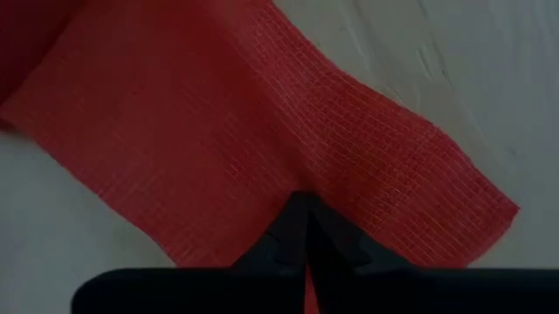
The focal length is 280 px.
Point (x=240, y=262) vs point (x=56, y=119): is the first one farther from the camera?
(a) Yes
(b) No
-> (b) No
How far from the camera would you say point (x=326, y=69) is?
(a) 8.8 cm
(b) 4.7 cm
-> (a) 8.8 cm
Length of the straight line joining point (x=160, y=82) and point (x=240, y=262)?
(a) 13.8 cm
(b) 3.0 cm
(c) 6.4 cm
-> (c) 6.4 cm
Calculate the distance from point (x=502, y=87) to point (x=56, y=119).
(a) 6.8 cm
(b) 26.9 cm
(c) 13.5 cm
(d) 3.4 cm
-> (c) 13.5 cm
Tell me the distance from the viewpoint to point (x=160, y=82).
(a) 2.8 cm
(b) 4.1 cm
(c) 9.1 cm
(d) 6.1 cm
-> (c) 9.1 cm
Can you estimate how far point (x=326, y=69) is from point (x=114, y=221)?
(a) 1.2 cm
(b) 8.3 cm
(c) 4.3 cm
(d) 2.3 cm
-> (b) 8.3 cm
Please report the distance between the lens and point (x=8, y=214).
(a) 9.1 cm
(b) 4.2 cm
-> (a) 9.1 cm
Give me the range from the camera to point (x=502, y=87).
(a) 8.1 cm
(b) 4.7 cm
-> (a) 8.1 cm
